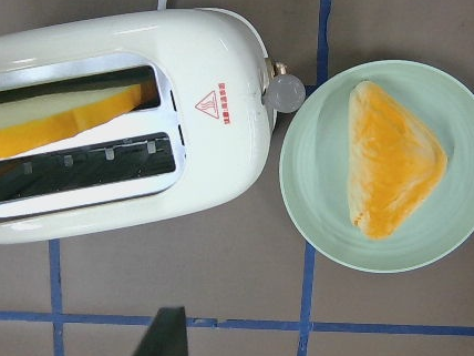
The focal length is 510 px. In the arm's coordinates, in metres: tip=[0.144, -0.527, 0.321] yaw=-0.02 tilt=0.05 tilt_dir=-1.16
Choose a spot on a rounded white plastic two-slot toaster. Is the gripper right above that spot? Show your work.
Rounded white plastic two-slot toaster: at (184, 153)
Where the gripper would land: (307, 144)
Gap right in the picture ~ -0.081 m
Gap up in the picture ~ 0.021 m
Picture right, in the arm's axes = (cos(yaw), sin(yaw)) = (cos(-0.02), sin(-0.02)) = (1.000, -0.020)
Picture up, in the arm's axes = (-sin(yaw), cos(yaw)) = (0.020, 1.000)
Move = gap right * picture right + gap up * picture up = -0.081 * (1.000, -0.020) + 0.021 * (0.020, 1.000) = (-0.081, 0.023) m
Goal = tip + move = (0.144, -0.527) + (-0.081, 0.023) = (0.063, -0.504) m
Length of the move = sqrt((-0.081)**2 + 0.023**2) = 0.084 m
Lined up (within 0.02 m)? 0.084 >= 0.02, so no
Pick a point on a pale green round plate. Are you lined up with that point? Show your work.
Pale green round plate: at (315, 150)
Where the gripper would land: (307, 144)
Gap right in the picture ~ 0.006 m
Gap up in the picture ~ -0.007 m
Picture right, in the arm's axes = (cos(yaw), sin(yaw)) = (cos(-0.02), sin(-0.02)) = (1.000, -0.020)
Picture up, in the arm's axes = (-sin(yaw), cos(yaw)) = (0.020, 1.000)
Move = gap right * picture right + gap up * picture up = 0.006 * (1.000, -0.020) + (-0.007) * (0.020, 1.000) = (0.006, -0.007) m
Goal = tip + move = (0.144, -0.527) + (0.006, -0.007) = (0.150, -0.534) m
Length of the move = sqrt(0.006**2 + (-0.007)**2) = 0.009 m
Lined up (within 0.02 m)? 0.009 < 0.02, so yes
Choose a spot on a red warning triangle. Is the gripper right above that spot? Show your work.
Red warning triangle: at (206, 105)
Where the gripper would land: (307, 144)
Gap right in the picture ~ -0.065 m
Gap up in the picture ~ 0.052 m
Picture right, in the arm's axes = (cos(yaw), sin(yaw)) = (cos(-0.02), sin(-0.02)) = (1.000, -0.020)
Picture up, in the arm's axes = (-sin(yaw), cos(yaw)) = (0.020, 1.000)
Move = gap right * picture right + gap up * picture up = -0.065 * (1.000, -0.020) + 0.052 * (0.020, 1.000) = (-0.064, 0.053) m
Goal = tip + move = (0.144, -0.527) + (-0.064, 0.053) = (0.080, -0.474) m
Length of the move = sqrt((-0.064)**2 + 0.053**2) = 0.083 m
Lined up (within 0.02 m)? 0.083 >= 0.02, so no
